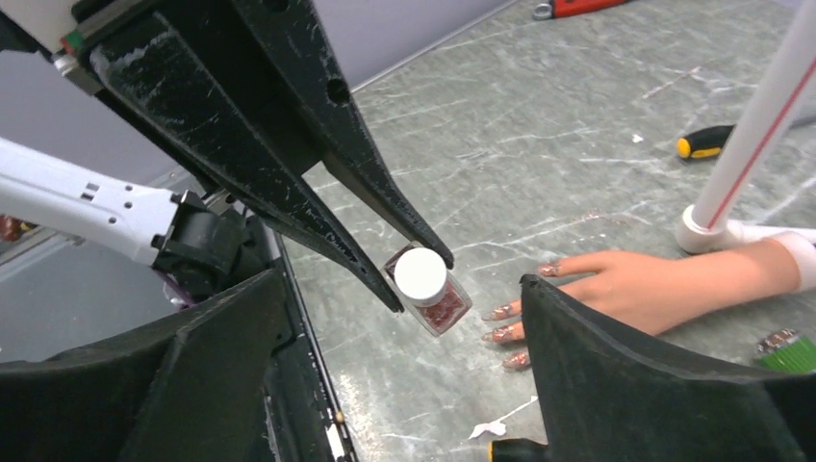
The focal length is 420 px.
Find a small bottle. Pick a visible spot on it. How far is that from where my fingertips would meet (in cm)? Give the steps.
Where the fingertips would meet: at (399, 281), depth ≈ 14.9 cm
Small bottle: at (429, 288), depth ≈ 14.5 cm
Ahead = object depth − fingertip depth = 14.5 − 14.9 = -0.4 cm
Right of the fingertips ≈ 1.1 cm
Down from the fingertips ≈ 0.2 cm
Total distance = √(ahead² + right² + down²) = √((-0.4)² + 1.1² + 0.2²) = 1.2 cm
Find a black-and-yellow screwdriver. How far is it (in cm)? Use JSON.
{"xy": [701, 144], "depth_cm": 42.9}
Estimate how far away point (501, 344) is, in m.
0.407
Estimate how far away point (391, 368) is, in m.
0.425
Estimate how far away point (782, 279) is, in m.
0.325
